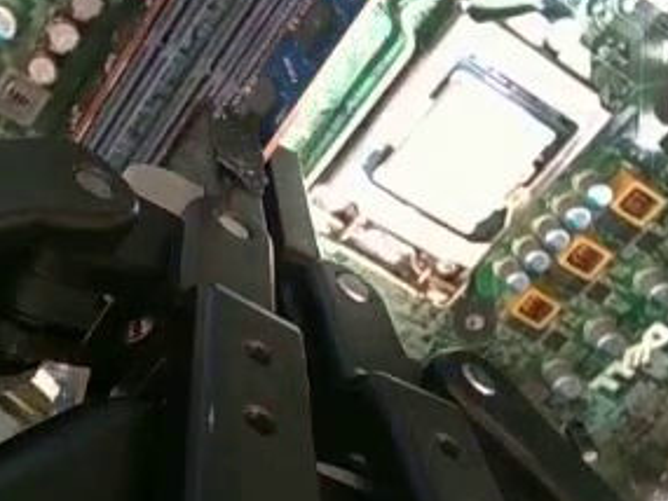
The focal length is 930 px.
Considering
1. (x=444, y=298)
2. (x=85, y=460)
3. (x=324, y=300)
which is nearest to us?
(x=85, y=460)

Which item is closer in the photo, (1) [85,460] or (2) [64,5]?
(1) [85,460]

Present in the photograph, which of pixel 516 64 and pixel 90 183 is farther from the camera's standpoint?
pixel 516 64

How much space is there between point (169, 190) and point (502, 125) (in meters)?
0.11

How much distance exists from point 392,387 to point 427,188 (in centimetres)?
12.9

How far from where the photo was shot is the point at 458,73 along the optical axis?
0.21m

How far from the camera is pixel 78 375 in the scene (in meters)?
0.12

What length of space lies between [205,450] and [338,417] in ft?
0.10

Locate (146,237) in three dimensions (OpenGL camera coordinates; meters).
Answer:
(-0.024, 0.002, -0.115)

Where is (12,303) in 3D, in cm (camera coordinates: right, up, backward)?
(-3.6, -0.6, -10.1)

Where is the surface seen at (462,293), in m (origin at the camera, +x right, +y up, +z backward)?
(0.033, -0.011, -0.250)

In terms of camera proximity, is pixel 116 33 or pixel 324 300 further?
pixel 116 33

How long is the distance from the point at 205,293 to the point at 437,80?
130 millimetres

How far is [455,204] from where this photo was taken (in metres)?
0.23

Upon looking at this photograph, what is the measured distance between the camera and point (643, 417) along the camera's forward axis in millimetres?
283

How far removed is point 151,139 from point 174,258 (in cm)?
10.2

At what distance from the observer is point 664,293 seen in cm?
25.3

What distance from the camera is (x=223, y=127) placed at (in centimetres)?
15.3

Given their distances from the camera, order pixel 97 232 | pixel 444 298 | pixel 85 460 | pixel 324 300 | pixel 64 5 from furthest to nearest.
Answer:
1. pixel 444 298
2. pixel 64 5
3. pixel 324 300
4. pixel 97 232
5. pixel 85 460

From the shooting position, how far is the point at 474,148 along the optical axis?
22.5 centimetres

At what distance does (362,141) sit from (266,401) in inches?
5.52

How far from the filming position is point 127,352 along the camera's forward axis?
0.11m

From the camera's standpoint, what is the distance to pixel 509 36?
21.3 centimetres
